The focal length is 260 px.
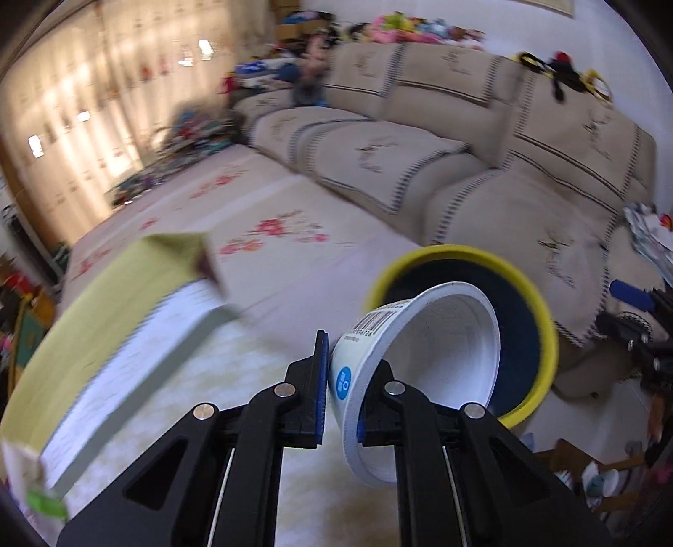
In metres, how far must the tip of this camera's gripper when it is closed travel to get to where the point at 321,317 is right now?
0.68

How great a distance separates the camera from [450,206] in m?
0.74

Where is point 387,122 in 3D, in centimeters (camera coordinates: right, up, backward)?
(30.1, 87.5, -125.1)

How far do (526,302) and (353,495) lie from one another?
11.58 inches

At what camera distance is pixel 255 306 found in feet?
2.78

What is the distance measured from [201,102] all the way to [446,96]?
2163mm

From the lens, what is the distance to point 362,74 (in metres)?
1.31

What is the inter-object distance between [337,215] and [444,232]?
518mm

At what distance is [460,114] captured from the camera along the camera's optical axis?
981 mm

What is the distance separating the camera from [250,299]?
87.0 cm

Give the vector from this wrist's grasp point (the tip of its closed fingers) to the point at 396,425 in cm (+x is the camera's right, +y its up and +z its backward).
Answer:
(1.8, -0.8, 6.6)

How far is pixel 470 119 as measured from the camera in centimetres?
95.1

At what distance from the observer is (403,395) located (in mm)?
71

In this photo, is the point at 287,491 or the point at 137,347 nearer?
the point at 287,491

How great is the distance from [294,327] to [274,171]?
109.9cm

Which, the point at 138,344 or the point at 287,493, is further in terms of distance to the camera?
the point at 138,344

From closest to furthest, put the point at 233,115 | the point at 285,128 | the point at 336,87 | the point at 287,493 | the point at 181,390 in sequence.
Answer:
1. the point at 287,493
2. the point at 181,390
3. the point at 285,128
4. the point at 336,87
5. the point at 233,115

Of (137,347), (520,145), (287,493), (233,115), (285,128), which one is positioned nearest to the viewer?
(287,493)

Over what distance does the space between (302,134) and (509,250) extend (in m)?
1.14

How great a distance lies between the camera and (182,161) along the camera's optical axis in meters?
1.78

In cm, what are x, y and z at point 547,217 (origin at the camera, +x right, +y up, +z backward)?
(70.1, 19.6, -61.9)

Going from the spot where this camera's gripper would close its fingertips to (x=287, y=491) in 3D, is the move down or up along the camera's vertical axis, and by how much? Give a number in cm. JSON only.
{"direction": "down", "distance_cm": 9.9}

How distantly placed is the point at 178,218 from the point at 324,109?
1160 mm

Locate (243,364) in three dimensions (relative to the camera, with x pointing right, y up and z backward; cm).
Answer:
(-6.8, -6.5, -17.9)

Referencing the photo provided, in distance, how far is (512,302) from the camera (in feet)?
0.92

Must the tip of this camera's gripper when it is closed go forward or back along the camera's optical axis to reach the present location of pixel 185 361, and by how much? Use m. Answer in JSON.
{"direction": "forward", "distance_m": 0.049}
